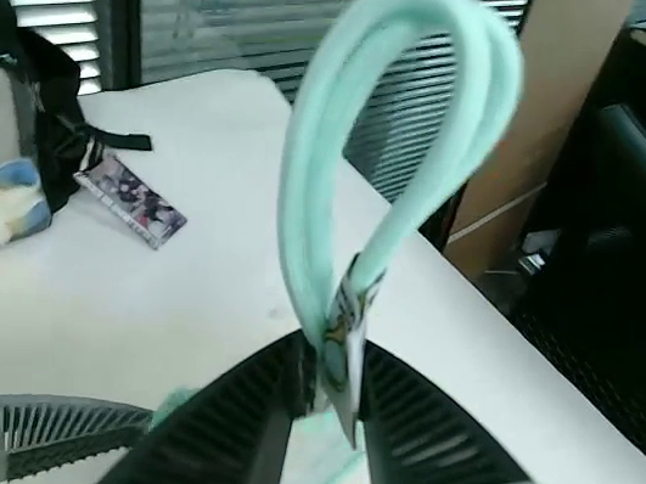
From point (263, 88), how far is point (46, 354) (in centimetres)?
44.0

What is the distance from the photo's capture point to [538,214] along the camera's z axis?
148.7 cm

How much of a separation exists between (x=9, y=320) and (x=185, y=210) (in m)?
0.18

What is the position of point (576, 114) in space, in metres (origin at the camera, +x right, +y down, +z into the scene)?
(0.589, -0.296, 1.258)

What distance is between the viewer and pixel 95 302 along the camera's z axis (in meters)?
0.47

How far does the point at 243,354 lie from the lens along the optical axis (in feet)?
1.53

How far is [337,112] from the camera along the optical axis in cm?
11.2

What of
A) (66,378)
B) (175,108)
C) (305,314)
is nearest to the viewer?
(305,314)

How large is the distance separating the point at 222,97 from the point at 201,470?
66.2 centimetres

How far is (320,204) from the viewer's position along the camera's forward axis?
0.12 meters

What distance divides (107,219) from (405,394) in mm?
481

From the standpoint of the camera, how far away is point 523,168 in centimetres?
125.3

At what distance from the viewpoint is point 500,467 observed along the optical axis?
0.09 m

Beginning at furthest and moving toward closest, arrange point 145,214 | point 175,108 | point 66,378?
point 175,108
point 145,214
point 66,378

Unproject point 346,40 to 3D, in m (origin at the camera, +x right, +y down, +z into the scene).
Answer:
(0.004, -0.038, 0.105)

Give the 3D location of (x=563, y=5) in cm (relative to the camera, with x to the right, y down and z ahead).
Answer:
(42.2, -41.5, 95.4)

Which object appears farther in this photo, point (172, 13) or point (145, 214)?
point (172, 13)

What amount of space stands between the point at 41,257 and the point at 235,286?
0.541 ft

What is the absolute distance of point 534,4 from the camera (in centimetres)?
90.1

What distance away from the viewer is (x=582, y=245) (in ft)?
2.02

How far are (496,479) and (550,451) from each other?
17.11 inches

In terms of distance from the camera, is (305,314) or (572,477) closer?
(305,314)

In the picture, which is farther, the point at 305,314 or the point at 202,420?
the point at 305,314
